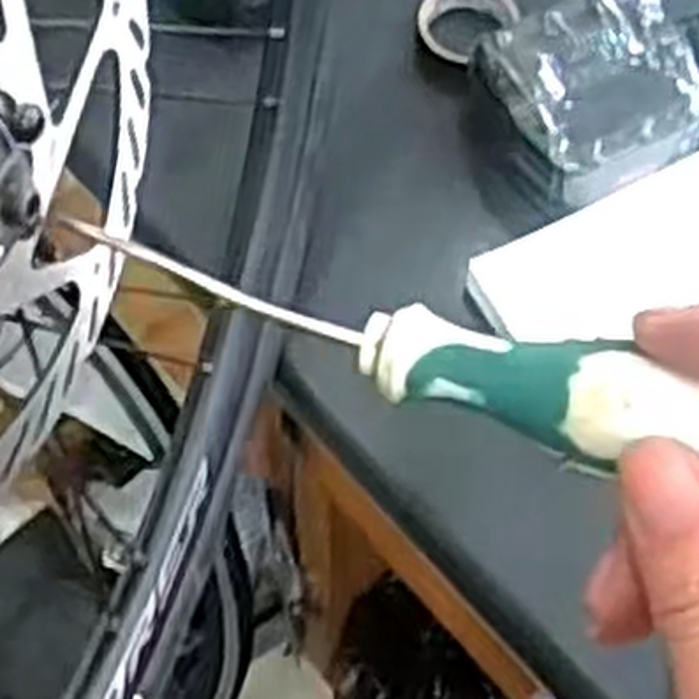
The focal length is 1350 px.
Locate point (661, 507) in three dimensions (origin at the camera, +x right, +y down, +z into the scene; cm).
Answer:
(5.3, 2.7, 23.0)

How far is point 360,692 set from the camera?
46.66 inches

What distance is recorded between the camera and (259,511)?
1.14 metres

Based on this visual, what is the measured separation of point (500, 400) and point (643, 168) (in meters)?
0.42

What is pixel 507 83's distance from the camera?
628mm

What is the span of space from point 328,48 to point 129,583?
240 mm

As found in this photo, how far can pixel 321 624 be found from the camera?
1194 millimetres

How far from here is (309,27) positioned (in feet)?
1.86

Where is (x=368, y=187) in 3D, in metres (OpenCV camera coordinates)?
(0.010, -0.080, 0.662)

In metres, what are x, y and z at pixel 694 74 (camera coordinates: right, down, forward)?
(0.165, -0.131, 0.639)

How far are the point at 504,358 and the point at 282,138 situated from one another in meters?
0.35

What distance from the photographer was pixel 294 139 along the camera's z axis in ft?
1.92

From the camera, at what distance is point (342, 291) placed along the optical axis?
638 millimetres

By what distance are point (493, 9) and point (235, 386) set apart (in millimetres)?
252

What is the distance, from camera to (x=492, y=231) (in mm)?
644

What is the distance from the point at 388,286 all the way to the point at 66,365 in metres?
0.31

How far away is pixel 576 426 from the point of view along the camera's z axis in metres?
0.24

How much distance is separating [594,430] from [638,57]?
0.42 metres
